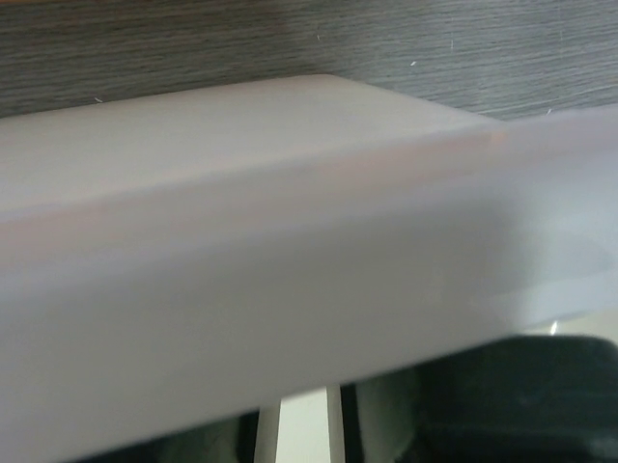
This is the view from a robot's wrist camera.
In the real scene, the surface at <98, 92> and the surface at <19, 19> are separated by 3 centimeters, point to point.
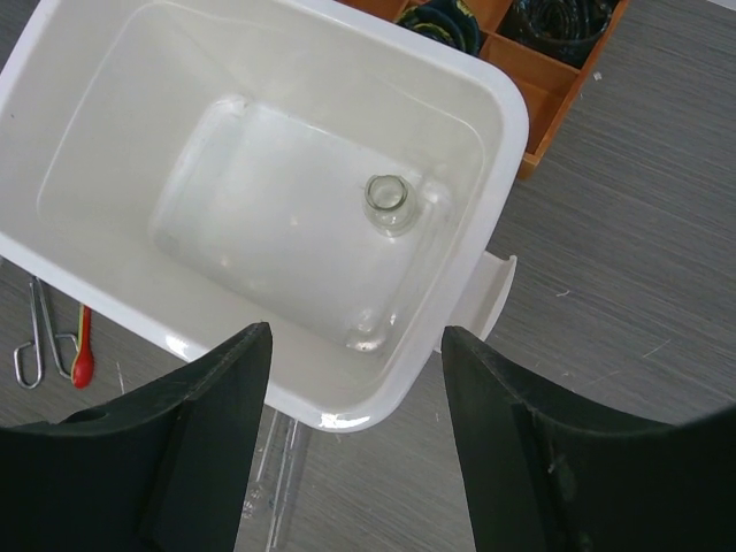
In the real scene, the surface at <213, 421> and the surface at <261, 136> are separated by 41 centimeters, point to point.
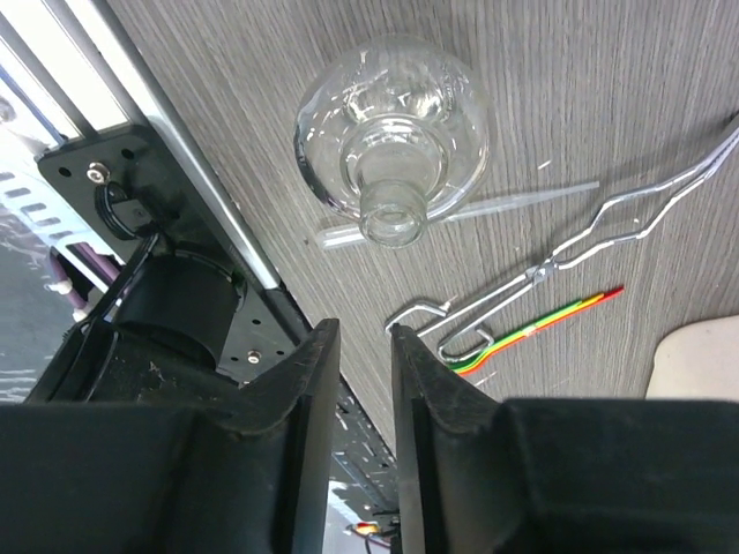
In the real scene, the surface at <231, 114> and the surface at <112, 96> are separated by 6 centimeters, point to point.
